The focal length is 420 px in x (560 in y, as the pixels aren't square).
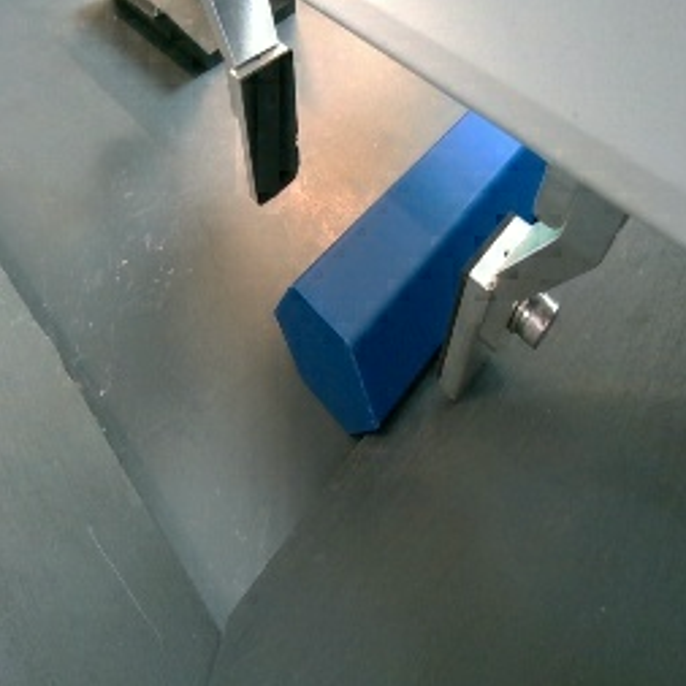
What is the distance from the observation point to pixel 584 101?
6.0 centimetres

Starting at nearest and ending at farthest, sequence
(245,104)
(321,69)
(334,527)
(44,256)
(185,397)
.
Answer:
(334,527) → (245,104) → (185,397) → (44,256) → (321,69)

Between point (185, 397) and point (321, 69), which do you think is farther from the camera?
point (321, 69)

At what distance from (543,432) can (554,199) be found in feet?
0.130

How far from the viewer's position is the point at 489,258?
0.361 ft

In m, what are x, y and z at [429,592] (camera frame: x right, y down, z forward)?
(0.018, 0.039, 0.087)

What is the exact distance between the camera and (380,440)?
14.0cm

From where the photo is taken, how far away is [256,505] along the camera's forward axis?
14.9 centimetres

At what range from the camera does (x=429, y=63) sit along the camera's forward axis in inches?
2.99

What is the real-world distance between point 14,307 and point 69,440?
0.062 m

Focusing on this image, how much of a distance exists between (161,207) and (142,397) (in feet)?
0.276

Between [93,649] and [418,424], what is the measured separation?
0.098 m

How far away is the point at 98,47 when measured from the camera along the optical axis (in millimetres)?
283

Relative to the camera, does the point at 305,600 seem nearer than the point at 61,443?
Yes

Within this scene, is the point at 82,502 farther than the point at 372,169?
No

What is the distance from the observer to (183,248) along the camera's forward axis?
20.2 centimetres

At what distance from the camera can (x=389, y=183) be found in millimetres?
222

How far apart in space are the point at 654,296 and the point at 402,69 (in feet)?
0.682

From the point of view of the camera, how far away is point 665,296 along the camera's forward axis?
10.4cm

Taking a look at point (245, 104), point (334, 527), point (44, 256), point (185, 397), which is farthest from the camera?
point (44, 256)

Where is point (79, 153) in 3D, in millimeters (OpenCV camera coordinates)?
(-148, -80, 234)

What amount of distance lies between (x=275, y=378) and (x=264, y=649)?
81mm

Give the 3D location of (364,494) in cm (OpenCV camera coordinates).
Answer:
(0.6, 3.4, 12.4)
